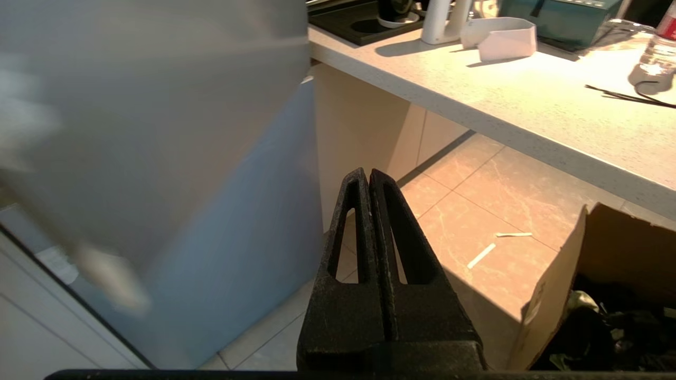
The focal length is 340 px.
- The spot at [600, 171] — depth in inches? Just the number.
= 19
- From where the camera stands, is the spot at [72, 215] or the spot at [485, 291] closer?
= spot at [72, 215]
- From the camera's viewpoint, is the spot at [227, 297] closer in than the spot at [37, 124]? Write 1 for yes and 0 for no.
= 0
- Give the 3D distance separating the spot at [280, 226] and the spot at [72, 215]. (in inches) Just the number.
= 20
- The spot at [545, 63] — depth in inches? Just the number.
= 28
- What's the distance to the spot at [280, 226] from the camera position in inches? Just the number.
= 40
